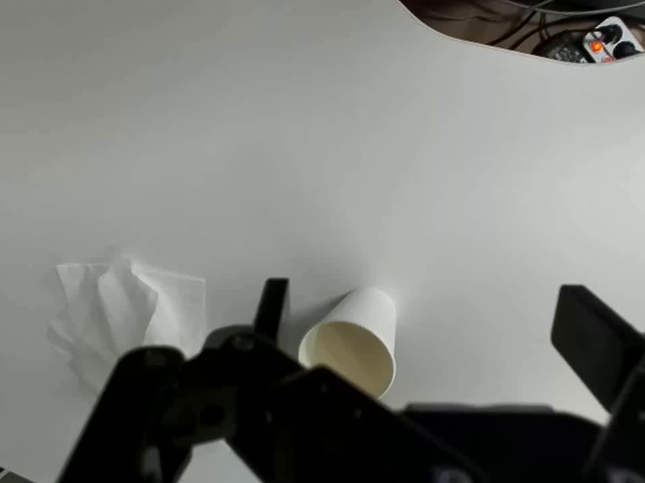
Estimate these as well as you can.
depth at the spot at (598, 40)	41.3 cm
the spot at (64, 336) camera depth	67.7 cm
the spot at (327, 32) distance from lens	46.2 cm
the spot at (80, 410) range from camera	72.2 cm
